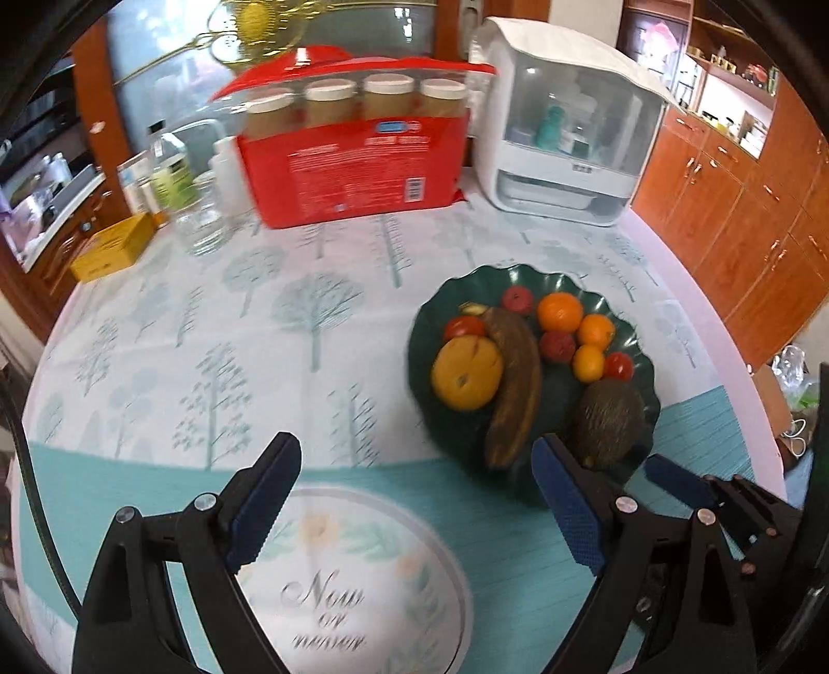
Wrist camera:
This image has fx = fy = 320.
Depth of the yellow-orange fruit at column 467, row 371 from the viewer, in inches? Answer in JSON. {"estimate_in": 8.7}
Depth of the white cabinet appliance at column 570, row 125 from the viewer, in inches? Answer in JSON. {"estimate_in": 12.3}
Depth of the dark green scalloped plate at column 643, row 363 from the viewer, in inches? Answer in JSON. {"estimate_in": 10.1}
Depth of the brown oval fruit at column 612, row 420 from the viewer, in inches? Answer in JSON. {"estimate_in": 7.5}
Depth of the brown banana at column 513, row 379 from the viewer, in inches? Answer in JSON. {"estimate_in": 9.1}
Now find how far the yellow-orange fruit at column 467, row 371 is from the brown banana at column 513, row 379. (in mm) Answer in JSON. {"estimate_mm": 40}
